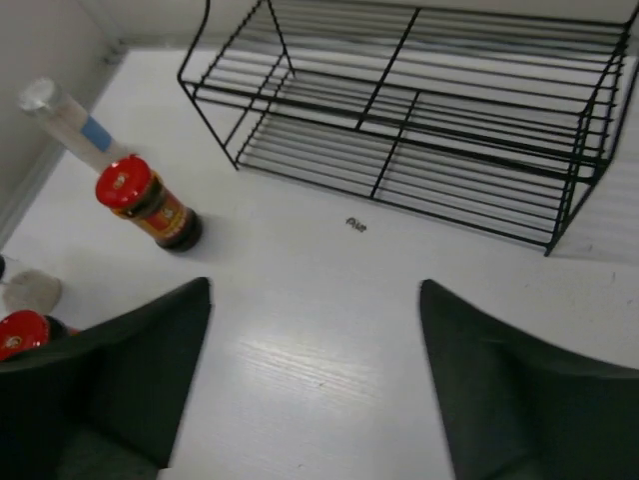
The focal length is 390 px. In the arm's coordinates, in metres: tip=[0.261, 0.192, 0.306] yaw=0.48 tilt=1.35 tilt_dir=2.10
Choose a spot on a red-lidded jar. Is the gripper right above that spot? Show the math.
Red-lidded jar: pixel (130, 187)
Spot straight below the gripper: (392, 382)
Error right in the image ≈ -0.251 m
Error up in the image ≈ 0.186 m
Image right, in the arm's axes = (cos(yaw), sin(yaw)) = (cos(0.48), sin(0.48)) = (0.887, 0.462)
Image up, in the arm's axes = (-sin(yaw), cos(yaw)) = (-0.462, 0.887)
Move = error right × image right + error up × image up = -0.251 × (0.887, 0.462) + 0.186 × (-0.462, 0.887) = (-0.309, 0.049) m
Target = tip + move = (0.261, 0.192) + (-0.309, 0.049) = (-0.048, 0.241) m
Distance to move = √((-0.309)² + 0.049²) = 0.313 m
Lined up (within 0.02 m)? 0.313 ≥ 0.02, so no
